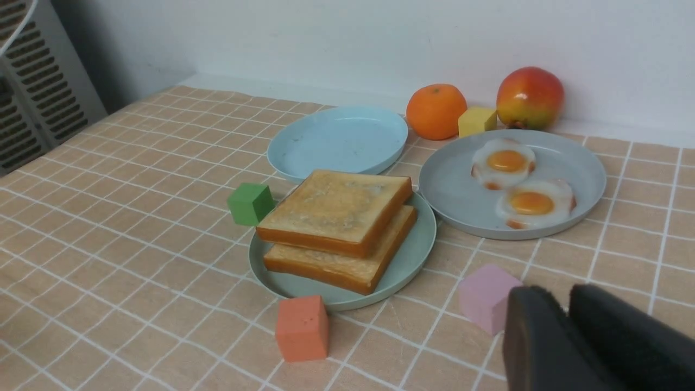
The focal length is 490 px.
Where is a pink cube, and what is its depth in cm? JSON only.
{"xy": [486, 287], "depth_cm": 38.0}
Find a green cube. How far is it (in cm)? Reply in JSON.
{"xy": [250, 201], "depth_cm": 53.0}
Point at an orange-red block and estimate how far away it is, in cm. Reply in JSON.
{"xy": [302, 318], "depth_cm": 38.4}
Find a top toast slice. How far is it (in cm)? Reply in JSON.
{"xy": [332, 218], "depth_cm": 45.9}
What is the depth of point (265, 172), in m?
0.64
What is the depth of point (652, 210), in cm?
46.7
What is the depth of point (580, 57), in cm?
57.5
